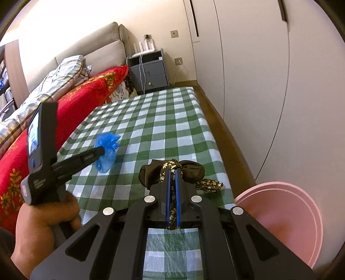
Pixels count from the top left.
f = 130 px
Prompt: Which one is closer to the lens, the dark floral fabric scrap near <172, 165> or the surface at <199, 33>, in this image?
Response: the dark floral fabric scrap near <172, 165>

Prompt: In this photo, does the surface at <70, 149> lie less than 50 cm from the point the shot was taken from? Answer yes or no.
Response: yes

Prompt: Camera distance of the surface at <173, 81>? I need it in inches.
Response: about 57.8 in

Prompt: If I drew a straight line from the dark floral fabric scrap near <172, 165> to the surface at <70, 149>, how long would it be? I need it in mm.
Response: about 404 mm

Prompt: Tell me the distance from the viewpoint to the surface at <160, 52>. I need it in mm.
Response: about 1041 mm

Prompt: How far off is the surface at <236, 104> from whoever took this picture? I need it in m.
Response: about 0.535 m

